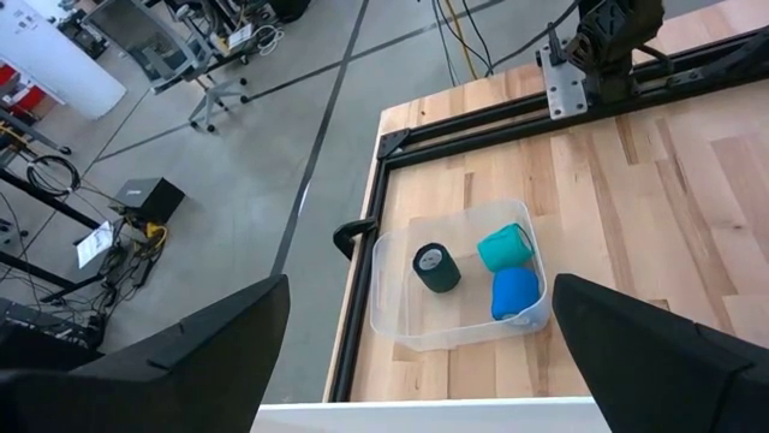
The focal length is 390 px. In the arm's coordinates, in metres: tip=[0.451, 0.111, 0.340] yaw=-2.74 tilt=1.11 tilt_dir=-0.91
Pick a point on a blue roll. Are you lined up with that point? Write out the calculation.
Blue roll: at (517, 282)
Where the gripper would land if it went straight down: (528, 405)
Error right in the image ≈ -0.009 m
Error up in the image ≈ 0.166 m
Image right, in the arm's axes = (cos(yaw), sin(yaw)) = (cos(-2.74), sin(-2.74)) = (-0.920, -0.391)
Image up, in the arm's axes = (-sin(yaw), cos(yaw)) = (0.391, -0.920)
Move = error right × image right + error up × image up = -0.009 × (-0.920, -0.391) + 0.166 × (0.391, -0.920) = (0.073, -0.149) m
Goal = tip + move = (0.451, 0.111) + (0.073, -0.149) = (0.524, -0.038) m
Length of the move = √(0.073² + (-0.149)²) = 0.166 m
Lined up (within 0.02 m)? 0.166 ≥ 0.02, so no
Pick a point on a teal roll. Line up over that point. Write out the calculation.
Teal roll: at (506, 251)
Where the gripper would land if it went straight down: (528, 405)
Error right in the image ≈ -0.013 m
Error up in the image ≈ 0.203 m
Image right, in the arm's axes = (cos(yaw), sin(yaw)) = (cos(-2.74), sin(-2.74)) = (-0.920, -0.391)
Image up, in the arm's axes = (-sin(yaw), cos(yaw)) = (0.391, -0.920)
Move = error right × image right + error up × image up = -0.013 × (-0.920, -0.391) + 0.203 × (0.391, -0.920) = (0.091, -0.182) m
Goal = tip + move = (0.451, 0.111) + (0.091, -0.182) = (0.542, -0.071) m
Length of the move = √(0.091² + (-0.182)²) = 0.203 m
Lined up before the move (within 0.02 m)? 0.203 ≥ 0.02, so no
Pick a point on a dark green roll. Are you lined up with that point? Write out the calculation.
Dark green roll: at (434, 265)
Where the gripper would land if it went straight down: (528, 405)
Error right in the image ≈ -0.099 m
Error up in the image ≈ 0.212 m
Image right, in the arm's axes = (cos(yaw), sin(yaw)) = (cos(-2.74), sin(-2.74)) = (-0.920, -0.391)
Image up, in the arm's axes = (-sin(yaw), cos(yaw)) = (0.391, -0.920)
Move = error right × image right + error up × image up = -0.099 × (-0.920, -0.391) + 0.212 × (0.391, -0.920) = (0.174, -0.156) m
Goal = tip + move = (0.451, 0.111) + (0.174, -0.156) = (0.625, -0.045) m
Length of the move = √(0.174² + (-0.156)²) = 0.234 m
Lined up (within 0.02 m)? 0.234 ≥ 0.02, so no
